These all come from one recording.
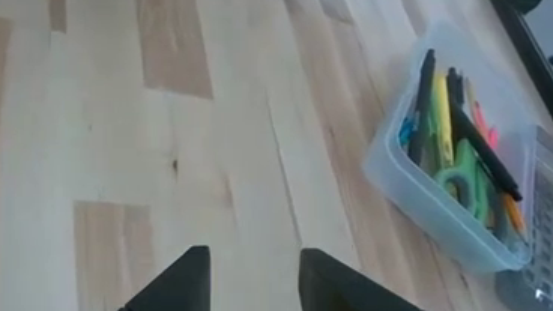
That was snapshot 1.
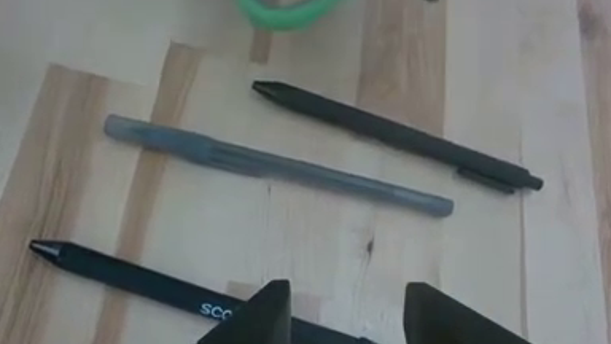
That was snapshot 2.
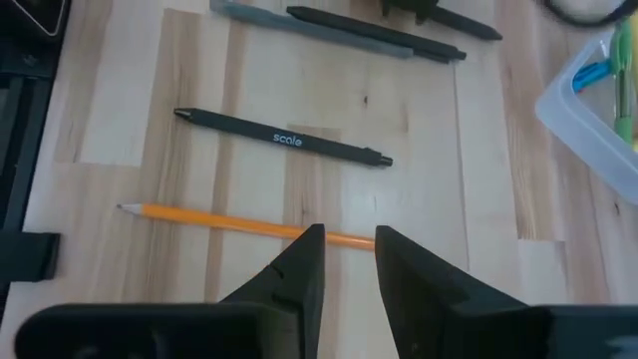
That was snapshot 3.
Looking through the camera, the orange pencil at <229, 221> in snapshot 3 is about 194 millimeters away.
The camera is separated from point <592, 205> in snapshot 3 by 263 millimeters.
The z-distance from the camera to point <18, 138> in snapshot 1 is 212 millimeters.
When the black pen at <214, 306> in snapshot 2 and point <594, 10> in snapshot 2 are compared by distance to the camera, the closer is the black pen at <214, 306> in snapshot 2.
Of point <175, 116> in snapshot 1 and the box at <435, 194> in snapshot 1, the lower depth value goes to point <175, 116> in snapshot 1.
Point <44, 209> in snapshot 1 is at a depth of 204 millimeters.
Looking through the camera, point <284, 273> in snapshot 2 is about 203 millimeters away.
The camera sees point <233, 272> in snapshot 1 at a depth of 249 millimeters.
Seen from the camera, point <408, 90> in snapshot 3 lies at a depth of 246 millimeters.
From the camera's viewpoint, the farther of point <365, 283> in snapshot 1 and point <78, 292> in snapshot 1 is point <78, 292> in snapshot 1.
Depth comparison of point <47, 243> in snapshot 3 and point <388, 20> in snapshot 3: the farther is point <388, 20> in snapshot 3.
